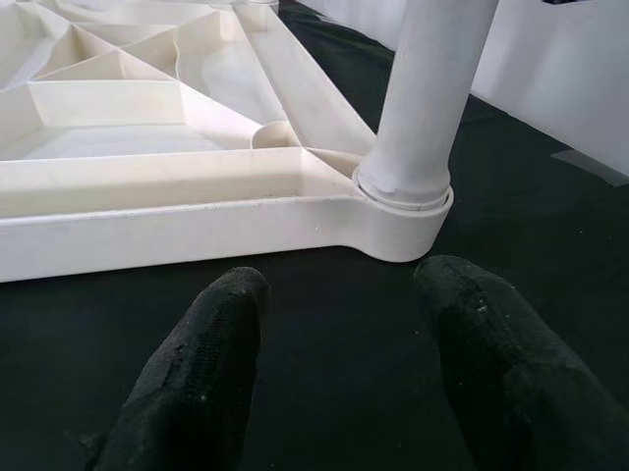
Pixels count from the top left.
[INFO] foreground pick, the point at (28, 426) vs the point at (168, 253): The point at (28, 426)
[INFO] farther from camera (the corner socket at (404, 212) vs the point at (312, 66)): The point at (312, 66)
[INFO] the point at (312, 66) ↔ the corner socket at (404, 212) distance: 228 mm
[INFO] the point at (41, 167) depth estimate: 200 mm
[INFO] line length the point at (445, 133) to the point at (522, 157): 199 mm
[INFO] camera-to-point at (363, 201) distance: 198 mm
[INFO] direct distance the point at (363, 201)–the point at (28, 426): 161 mm
